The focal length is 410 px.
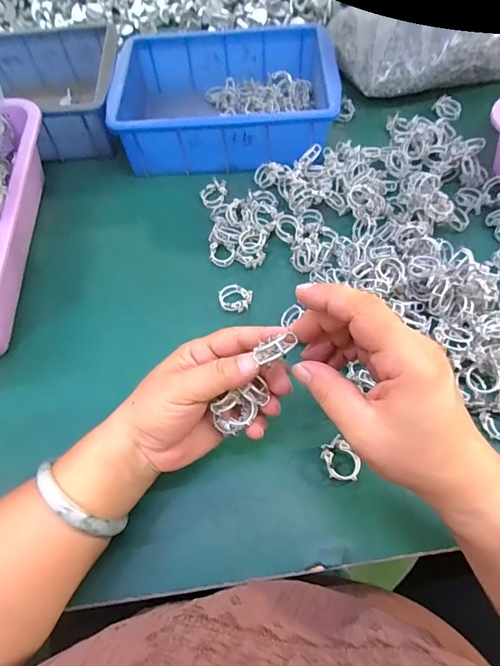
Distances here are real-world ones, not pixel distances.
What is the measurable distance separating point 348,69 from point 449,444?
0.497m

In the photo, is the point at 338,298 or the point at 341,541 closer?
the point at 338,298

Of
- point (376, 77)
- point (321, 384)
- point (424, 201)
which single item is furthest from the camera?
point (376, 77)

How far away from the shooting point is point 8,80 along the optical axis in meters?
0.553

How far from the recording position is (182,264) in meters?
0.415

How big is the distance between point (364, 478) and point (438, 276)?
6.78 inches

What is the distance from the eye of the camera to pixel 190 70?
53.1 centimetres

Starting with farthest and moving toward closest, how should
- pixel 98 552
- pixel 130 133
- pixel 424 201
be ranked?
1. pixel 130 133
2. pixel 424 201
3. pixel 98 552

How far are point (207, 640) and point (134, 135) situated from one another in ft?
1.433

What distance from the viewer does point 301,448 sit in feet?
1.042

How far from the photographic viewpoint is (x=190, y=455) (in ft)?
0.922

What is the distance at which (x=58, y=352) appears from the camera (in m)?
0.377

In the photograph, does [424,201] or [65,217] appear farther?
[65,217]

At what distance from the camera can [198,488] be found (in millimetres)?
305

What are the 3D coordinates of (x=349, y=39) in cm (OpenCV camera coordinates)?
(12.3, -36.5, 51.2)

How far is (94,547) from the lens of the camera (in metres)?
0.263

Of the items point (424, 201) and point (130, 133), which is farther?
point (130, 133)

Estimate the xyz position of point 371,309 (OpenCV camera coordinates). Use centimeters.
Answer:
(5.9, -1.1, 19.9)

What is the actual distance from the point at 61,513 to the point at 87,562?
1.67 inches

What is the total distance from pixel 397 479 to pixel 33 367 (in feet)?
1.041

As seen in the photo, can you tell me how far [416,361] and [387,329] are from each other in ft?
0.065

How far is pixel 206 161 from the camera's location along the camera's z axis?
0.467 meters

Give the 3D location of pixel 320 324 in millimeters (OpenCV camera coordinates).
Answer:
(41, -5, 238)
